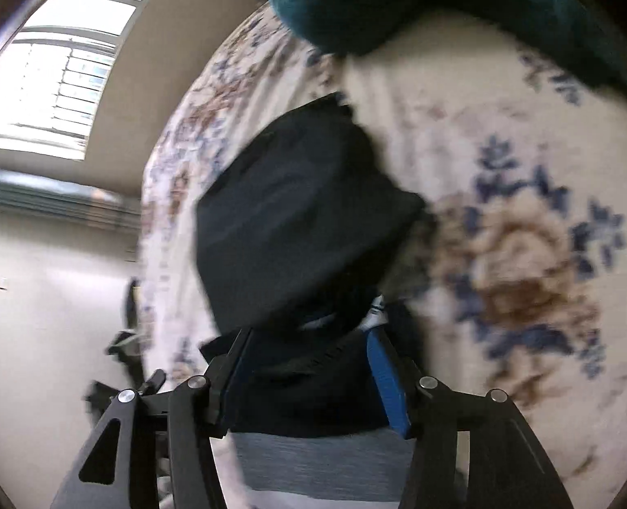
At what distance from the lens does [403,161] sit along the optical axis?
244 mm

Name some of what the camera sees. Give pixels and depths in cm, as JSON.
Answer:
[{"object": "black garment", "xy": [297, 220], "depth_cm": 26.9}]

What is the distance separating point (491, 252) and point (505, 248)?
0.01m

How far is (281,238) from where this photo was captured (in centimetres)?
28.3

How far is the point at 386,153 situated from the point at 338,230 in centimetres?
11.1

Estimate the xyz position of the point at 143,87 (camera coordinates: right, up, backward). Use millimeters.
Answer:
(-857, 875, -850)

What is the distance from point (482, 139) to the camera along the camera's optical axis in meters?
0.19

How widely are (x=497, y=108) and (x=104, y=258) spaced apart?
2.33 m

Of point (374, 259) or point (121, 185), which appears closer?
point (374, 259)

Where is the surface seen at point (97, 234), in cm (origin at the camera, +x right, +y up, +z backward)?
(-172.2, 19.8, -146.1)

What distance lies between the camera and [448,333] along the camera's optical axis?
0.20 metres

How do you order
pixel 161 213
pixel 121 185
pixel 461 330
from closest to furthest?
1. pixel 461 330
2. pixel 161 213
3. pixel 121 185

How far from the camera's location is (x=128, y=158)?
1203 mm

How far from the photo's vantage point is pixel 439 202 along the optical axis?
0.714 feet

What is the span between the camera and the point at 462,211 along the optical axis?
0.20 m

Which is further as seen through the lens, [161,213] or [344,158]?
[161,213]

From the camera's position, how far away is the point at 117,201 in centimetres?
135.0

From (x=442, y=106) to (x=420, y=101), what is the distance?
2.8 centimetres
